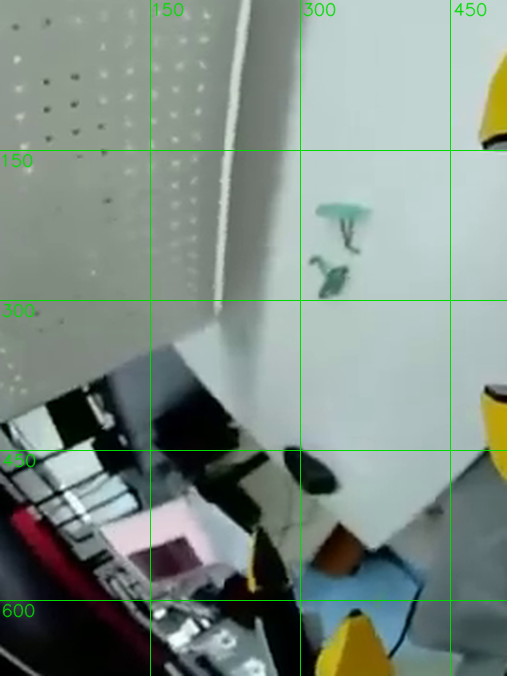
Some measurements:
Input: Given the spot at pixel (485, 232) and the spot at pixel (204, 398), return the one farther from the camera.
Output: Farther: the spot at pixel (204, 398)
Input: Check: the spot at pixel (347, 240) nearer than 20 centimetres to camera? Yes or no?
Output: No
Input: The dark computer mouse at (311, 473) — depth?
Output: Approximately 55.4 centimetres.
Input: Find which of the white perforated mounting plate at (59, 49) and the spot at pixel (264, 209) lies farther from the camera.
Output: Probably the spot at pixel (264, 209).
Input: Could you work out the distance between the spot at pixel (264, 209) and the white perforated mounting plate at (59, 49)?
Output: Somewhere around 26.8 centimetres.
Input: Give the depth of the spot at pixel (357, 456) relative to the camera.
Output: I'd say 48.1 centimetres.
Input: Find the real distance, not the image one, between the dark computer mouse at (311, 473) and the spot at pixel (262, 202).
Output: About 37.9 centimetres, straight-line.
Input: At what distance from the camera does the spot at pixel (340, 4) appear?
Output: About 22.6 centimetres.
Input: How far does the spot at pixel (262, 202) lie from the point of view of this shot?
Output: The spot at pixel (262, 202) sits about 41.1 centimetres away.
